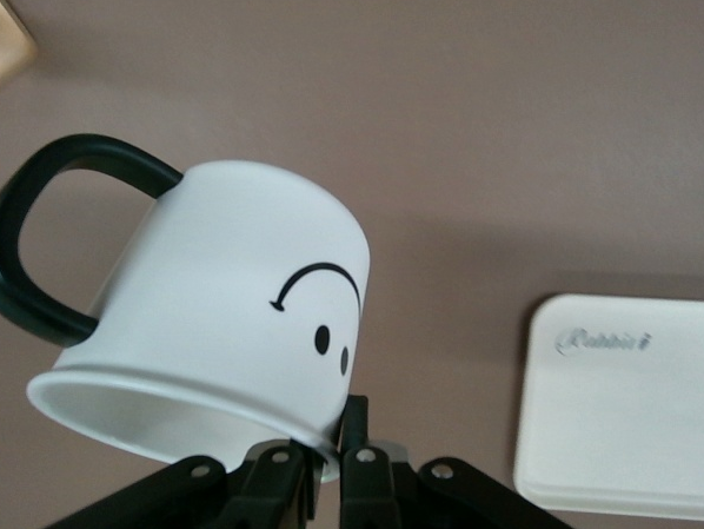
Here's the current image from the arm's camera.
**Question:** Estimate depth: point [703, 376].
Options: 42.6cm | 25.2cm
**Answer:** 42.6cm

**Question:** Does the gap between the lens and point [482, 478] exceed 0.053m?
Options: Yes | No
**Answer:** Yes

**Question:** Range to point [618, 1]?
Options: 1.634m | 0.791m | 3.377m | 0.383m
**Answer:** 0.383m

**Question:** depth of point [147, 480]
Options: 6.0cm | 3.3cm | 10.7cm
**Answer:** 10.7cm

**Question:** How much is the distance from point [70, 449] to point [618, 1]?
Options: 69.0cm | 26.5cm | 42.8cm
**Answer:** 69.0cm

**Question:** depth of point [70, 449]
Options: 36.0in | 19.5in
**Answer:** 19.5in

